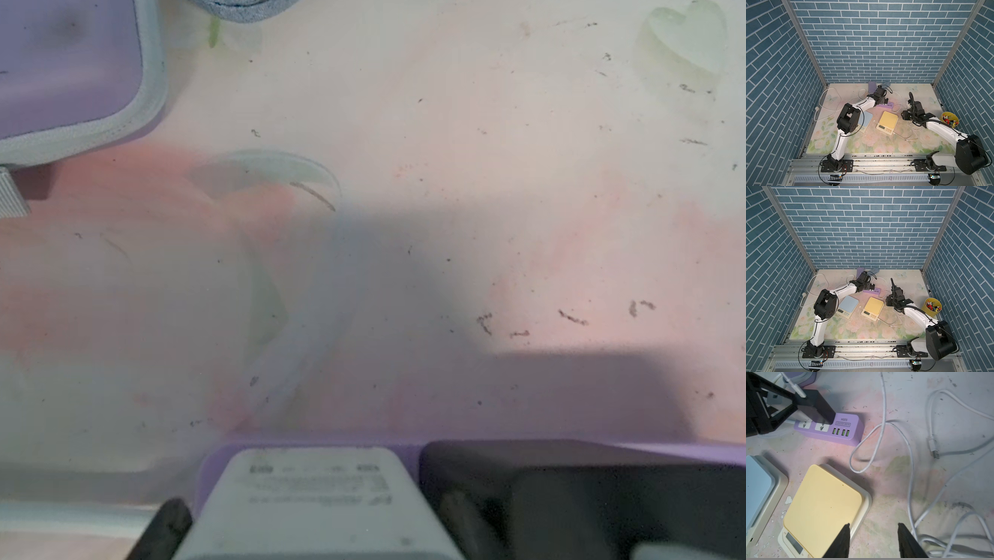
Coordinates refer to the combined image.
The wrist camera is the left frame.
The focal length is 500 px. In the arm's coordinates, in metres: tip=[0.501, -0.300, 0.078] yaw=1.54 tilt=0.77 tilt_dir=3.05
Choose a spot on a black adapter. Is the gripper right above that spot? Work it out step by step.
Black adapter: at (624, 509)
Going straight down, the gripper lands at: (303, 459)
Error right in the picture ≈ 0.049 m
Error up in the picture ≈ 0.002 m
Picture right, in the arm's axes = (cos(yaw), sin(yaw)) = (cos(1.54), sin(1.54)) = (0.031, 1.000)
Picture up, in the arm's axes = (-sin(yaw), cos(yaw)) = (-1.000, 0.031)
Move = error right × picture right + error up × picture up = 0.049 × (0.031, 1.000) + 0.002 × (-1.000, 0.031) = (0.000, 0.049) m
Target = tip + move = (0.501, -0.300) + (0.000, 0.049) = (0.501, -0.251) m
Distance to move = √(0.000² + 0.049²) = 0.049 m
Lined up (within 0.02 m)? 0.049 ≥ 0.02, so no
